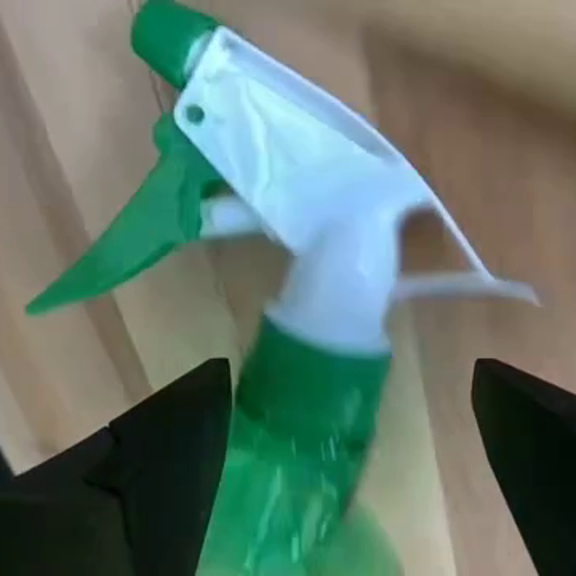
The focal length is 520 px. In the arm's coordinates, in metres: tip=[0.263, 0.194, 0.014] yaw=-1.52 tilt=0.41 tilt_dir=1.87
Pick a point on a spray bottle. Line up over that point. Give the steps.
Spray bottle: pixel (303, 384)
Where the gripper would land: (362, 376)
Offset right in the picture: about -0.011 m
Offset up in the picture: about 0.000 m
Picture right, in the arm's axes = (cos(yaw), sin(yaw)) = (cos(-1.52), sin(-1.52)) = (0.051, -0.999)
Picture up, in the arm's axes = (-sin(yaw), cos(yaw)) = (0.999, 0.051)
Move = offset right * picture right + offset up * picture up = -0.011 * (0.051, -0.999) + 0.000 * (0.999, 0.051) = (-0.001, 0.011) m
Target = tip + move = (0.263, 0.194) + (-0.001, 0.011) = (0.262, 0.205) m
Length of the move = sqrt((-0.001)^2 + 0.011^2) = 0.011 m
Lined up before moving (within 0.02 m)? 0.011 < 0.02, so yes
